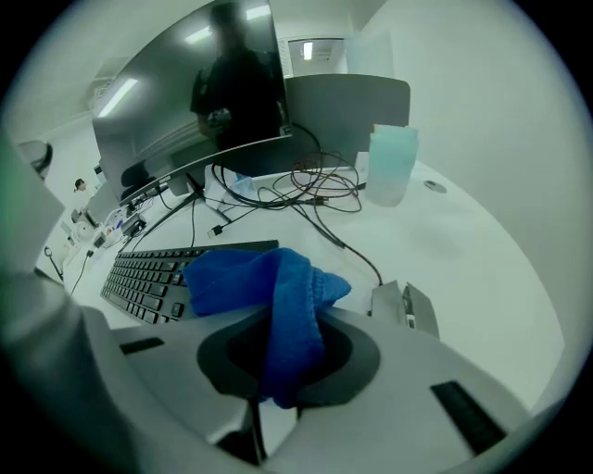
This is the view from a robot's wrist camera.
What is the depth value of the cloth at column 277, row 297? approx. 88 mm
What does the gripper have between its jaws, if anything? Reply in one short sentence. The gripper is holding a blue cloth.
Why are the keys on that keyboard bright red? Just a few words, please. They aren't red; they're black.
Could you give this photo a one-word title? Workstation
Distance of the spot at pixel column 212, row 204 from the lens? approx. 289 mm
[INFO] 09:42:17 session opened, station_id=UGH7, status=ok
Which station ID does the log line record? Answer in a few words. Station ID UGH7
